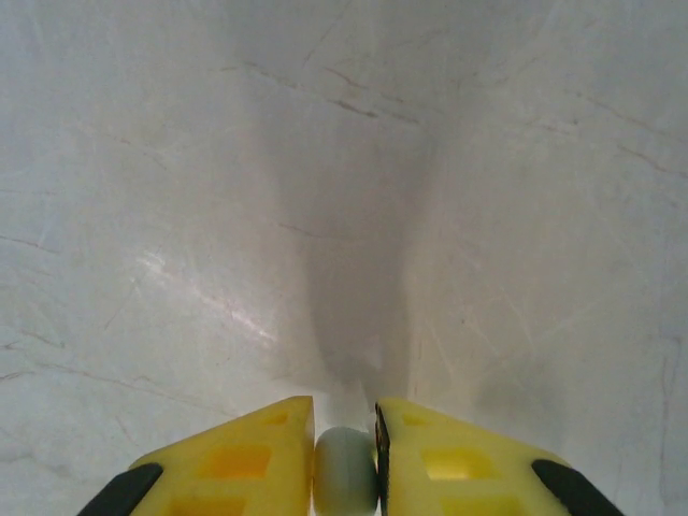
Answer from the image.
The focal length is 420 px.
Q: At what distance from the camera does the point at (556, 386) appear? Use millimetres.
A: 93 mm
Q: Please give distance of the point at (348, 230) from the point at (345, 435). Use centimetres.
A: 4.2 cm
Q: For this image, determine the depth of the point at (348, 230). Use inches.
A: 3.5 in
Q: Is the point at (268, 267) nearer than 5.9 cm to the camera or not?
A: no
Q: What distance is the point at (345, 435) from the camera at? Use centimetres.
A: 8.6 cm
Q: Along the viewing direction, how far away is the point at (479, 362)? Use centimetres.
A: 9.4 cm
